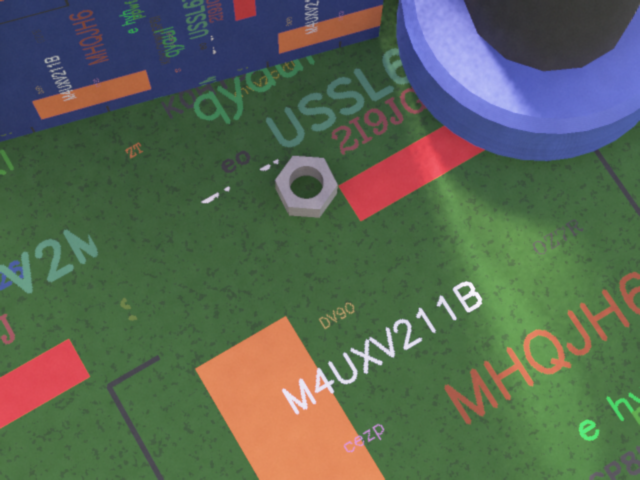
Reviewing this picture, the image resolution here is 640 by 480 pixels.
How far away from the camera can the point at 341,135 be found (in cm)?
47.1

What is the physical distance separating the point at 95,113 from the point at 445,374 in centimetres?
15.8

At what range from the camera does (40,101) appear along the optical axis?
0.447 m

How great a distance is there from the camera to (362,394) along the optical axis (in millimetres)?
444

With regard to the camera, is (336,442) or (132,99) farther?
(132,99)

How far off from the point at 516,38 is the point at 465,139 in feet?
0.171

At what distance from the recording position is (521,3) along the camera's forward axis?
1.327ft

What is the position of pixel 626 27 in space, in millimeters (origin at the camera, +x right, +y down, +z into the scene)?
(105, -73, 439)

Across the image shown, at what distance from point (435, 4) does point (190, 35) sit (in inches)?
3.40

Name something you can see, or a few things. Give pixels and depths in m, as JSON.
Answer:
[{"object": "nut", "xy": [309, 169], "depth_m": 0.460}]

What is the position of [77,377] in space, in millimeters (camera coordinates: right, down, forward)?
(-84, 48, 445)

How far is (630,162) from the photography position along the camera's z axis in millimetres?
469

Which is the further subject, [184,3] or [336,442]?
[336,442]

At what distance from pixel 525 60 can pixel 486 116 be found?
0.91 inches

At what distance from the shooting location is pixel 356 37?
47.6 cm

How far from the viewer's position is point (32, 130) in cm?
46.7

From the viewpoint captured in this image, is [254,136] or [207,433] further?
[254,136]

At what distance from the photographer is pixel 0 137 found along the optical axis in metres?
0.465
